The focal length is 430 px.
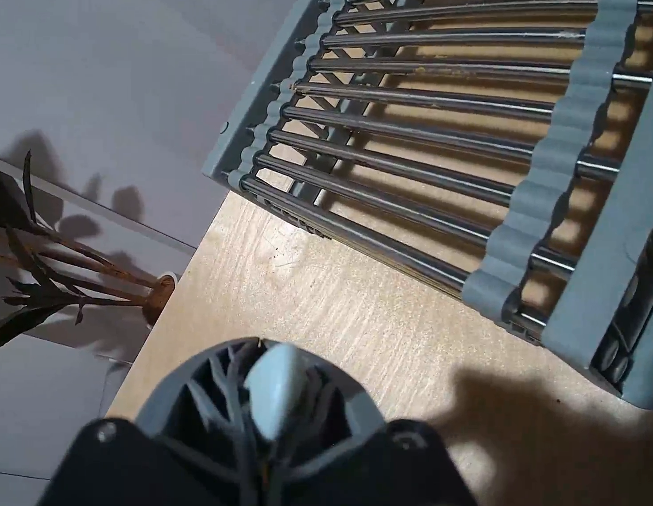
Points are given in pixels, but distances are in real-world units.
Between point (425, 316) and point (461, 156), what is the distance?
0.099 metres

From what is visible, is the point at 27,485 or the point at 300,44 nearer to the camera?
the point at 300,44

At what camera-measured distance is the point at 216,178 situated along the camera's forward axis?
0.905 ft

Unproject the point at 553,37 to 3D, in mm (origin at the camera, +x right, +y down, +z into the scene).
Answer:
(87, -80, 155)

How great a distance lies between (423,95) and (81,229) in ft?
4.757

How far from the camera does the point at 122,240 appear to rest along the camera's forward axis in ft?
4.762

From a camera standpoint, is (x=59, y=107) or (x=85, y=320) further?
(x=85, y=320)

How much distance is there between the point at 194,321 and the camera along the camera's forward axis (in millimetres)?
380

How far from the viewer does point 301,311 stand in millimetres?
304

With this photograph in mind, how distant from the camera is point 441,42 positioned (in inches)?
7.70

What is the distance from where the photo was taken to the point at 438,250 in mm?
253

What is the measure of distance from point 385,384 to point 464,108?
0.151m

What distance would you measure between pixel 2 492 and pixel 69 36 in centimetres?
189.5

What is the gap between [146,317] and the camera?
148.9 cm

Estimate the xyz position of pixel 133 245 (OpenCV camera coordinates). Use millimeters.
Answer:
(-691, -21, 1487)

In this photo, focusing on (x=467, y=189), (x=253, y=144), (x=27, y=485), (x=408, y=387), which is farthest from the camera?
(x=27, y=485)

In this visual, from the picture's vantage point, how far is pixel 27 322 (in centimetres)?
110.9
